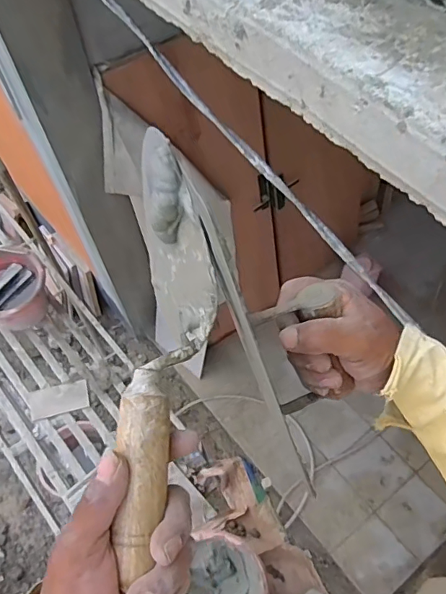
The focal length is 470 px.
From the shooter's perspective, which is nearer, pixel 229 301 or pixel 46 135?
pixel 46 135

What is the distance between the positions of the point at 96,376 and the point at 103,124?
3.677 ft

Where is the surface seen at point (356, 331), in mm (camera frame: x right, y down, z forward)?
(97, 27, 340)

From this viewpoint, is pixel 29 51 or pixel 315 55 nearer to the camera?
pixel 315 55

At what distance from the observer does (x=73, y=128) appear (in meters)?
2.037

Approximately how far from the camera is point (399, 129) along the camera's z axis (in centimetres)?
40.6

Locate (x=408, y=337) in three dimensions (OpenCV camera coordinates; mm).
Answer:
(145, 34, 363)

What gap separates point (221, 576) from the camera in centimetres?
109.6

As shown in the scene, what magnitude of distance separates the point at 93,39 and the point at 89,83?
15.0cm

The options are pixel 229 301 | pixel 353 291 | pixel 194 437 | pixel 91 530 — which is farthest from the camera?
pixel 229 301

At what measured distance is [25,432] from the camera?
1.469 meters

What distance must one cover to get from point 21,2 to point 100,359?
3.960 ft

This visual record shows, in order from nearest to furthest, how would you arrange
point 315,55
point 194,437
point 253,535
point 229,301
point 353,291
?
point 194,437 → point 353,291 → point 315,55 → point 253,535 → point 229,301

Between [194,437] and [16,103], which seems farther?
[16,103]

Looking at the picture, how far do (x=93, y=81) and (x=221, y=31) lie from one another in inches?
65.53

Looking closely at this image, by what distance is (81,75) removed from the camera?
1.965 m

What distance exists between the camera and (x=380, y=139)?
0.431 m

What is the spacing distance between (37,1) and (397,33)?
5.532ft

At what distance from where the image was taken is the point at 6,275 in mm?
1599

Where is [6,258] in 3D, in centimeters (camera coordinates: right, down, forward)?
(-74.1, -11.7, 167.3)

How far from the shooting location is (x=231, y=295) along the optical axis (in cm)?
292.5

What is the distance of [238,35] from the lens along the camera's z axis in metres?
0.505

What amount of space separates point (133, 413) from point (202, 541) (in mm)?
948
